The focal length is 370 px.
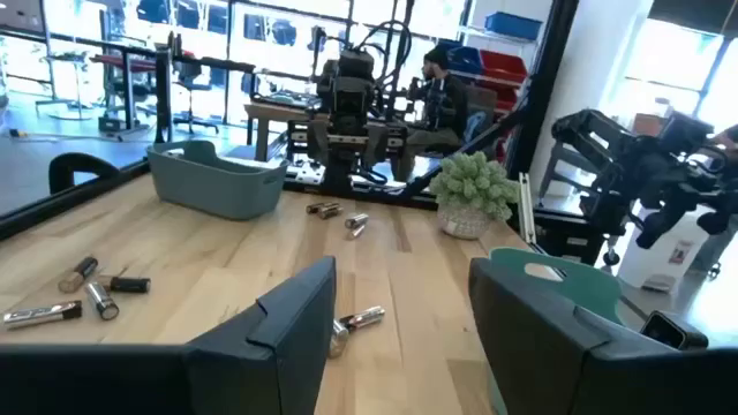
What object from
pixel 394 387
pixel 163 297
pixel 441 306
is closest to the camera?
pixel 394 387

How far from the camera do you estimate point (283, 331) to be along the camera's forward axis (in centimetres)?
6.4

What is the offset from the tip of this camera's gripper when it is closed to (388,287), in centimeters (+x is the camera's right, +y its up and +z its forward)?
(0.7, -6.4, 30.0)

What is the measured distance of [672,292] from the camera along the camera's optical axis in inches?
81.48

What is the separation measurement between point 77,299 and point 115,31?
3.665 meters

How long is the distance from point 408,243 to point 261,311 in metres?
0.449

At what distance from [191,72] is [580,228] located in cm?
322.9

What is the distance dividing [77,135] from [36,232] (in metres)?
3.553

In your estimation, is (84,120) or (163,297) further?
(84,120)

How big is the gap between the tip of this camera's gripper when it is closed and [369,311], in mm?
258

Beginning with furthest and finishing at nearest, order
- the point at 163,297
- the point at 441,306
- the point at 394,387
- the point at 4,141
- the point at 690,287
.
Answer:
1. the point at 4,141
2. the point at 690,287
3. the point at 441,306
4. the point at 163,297
5. the point at 394,387

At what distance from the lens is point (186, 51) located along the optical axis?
10.017ft

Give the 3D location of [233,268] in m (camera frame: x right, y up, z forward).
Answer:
(-0.147, -0.060, 0.395)

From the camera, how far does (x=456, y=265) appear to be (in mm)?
479

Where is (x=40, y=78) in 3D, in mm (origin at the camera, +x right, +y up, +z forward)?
(-2880, 1150, 3210)

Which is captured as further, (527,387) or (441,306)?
(441,306)

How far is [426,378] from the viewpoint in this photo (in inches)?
11.71

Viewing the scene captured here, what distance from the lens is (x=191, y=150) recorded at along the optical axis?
57.8 centimetres

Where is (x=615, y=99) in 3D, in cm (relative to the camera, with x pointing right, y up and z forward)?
(217.5, 100.1, 331.5)

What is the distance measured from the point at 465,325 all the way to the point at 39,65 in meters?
4.289

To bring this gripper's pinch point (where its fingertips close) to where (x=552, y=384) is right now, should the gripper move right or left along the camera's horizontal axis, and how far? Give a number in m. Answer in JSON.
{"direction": "right", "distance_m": 0.022}

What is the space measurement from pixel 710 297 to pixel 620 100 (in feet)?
6.455

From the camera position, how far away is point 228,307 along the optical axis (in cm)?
33.8

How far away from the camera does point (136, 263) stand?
37.4cm

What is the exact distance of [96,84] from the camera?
324.6 centimetres

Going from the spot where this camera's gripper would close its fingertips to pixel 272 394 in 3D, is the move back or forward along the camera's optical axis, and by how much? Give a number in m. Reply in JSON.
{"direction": "back", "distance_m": 0.051}

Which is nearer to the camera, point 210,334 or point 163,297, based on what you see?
point 210,334
